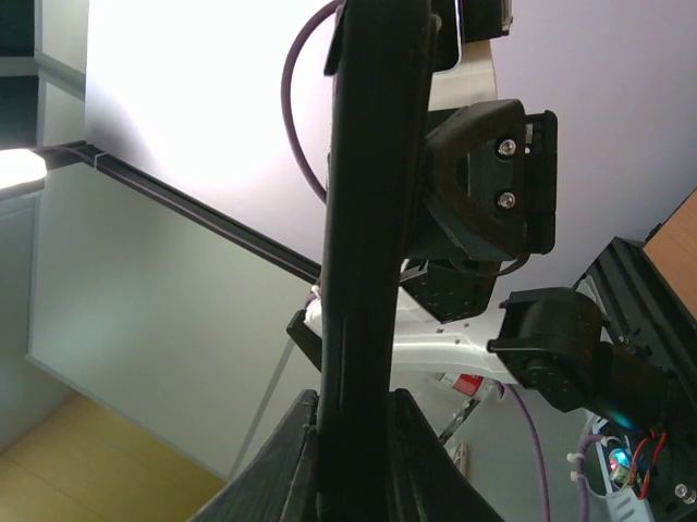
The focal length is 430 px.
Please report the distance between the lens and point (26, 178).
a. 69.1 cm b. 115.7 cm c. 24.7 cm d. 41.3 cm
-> a
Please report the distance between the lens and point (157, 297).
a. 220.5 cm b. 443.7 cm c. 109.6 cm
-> c
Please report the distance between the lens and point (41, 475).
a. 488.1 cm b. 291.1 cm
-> b
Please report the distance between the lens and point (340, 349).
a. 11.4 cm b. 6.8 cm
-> b
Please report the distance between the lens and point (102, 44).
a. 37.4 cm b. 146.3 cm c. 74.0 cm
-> c
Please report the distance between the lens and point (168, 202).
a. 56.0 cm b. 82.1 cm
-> b
